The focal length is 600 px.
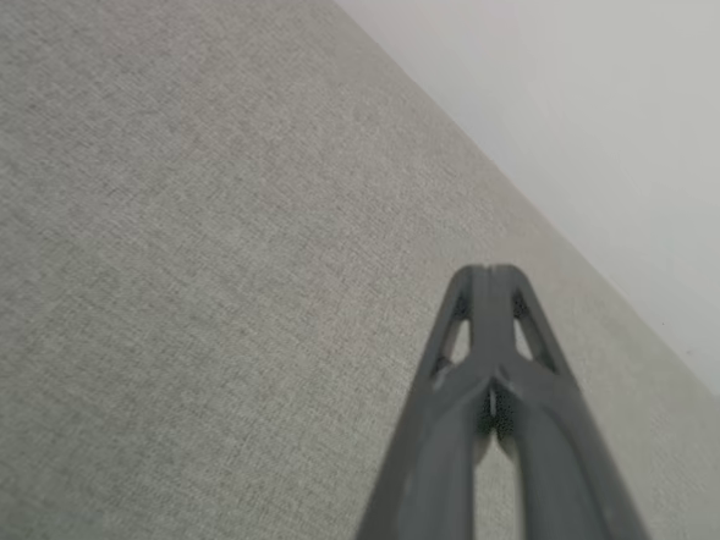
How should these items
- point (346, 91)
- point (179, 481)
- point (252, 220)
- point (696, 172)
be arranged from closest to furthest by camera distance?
point (179, 481) → point (252, 220) → point (346, 91) → point (696, 172)

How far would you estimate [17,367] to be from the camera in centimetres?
18.3

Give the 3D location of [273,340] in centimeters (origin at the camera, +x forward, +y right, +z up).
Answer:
(23.3, -3.0, -2.4)

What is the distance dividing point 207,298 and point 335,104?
0.160 meters

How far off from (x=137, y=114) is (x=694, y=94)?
55.0cm

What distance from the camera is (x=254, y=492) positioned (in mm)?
205

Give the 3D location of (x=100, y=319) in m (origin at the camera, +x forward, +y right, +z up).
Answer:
(0.201, -0.075, -0.014)

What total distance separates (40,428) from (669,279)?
71.7cm

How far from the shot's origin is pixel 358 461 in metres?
0.231

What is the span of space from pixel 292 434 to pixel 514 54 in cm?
49.6

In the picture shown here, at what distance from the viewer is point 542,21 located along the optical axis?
56.2cm

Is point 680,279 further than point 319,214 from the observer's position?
Yes

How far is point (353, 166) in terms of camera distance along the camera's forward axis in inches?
12.55

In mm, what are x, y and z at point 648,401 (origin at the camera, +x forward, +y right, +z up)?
(412, 203, -96)

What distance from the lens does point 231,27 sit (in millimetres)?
319

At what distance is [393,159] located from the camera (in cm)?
35.0

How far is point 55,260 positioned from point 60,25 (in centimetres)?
10.5

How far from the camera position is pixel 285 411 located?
0.732 ft

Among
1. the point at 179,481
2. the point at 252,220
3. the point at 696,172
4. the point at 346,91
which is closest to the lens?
the point at 179,481

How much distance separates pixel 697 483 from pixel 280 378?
33.0cm

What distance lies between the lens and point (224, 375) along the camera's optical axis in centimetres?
21.6

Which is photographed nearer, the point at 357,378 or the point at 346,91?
the point at 357,378

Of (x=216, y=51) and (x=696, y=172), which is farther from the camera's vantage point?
(x=696, y=172)
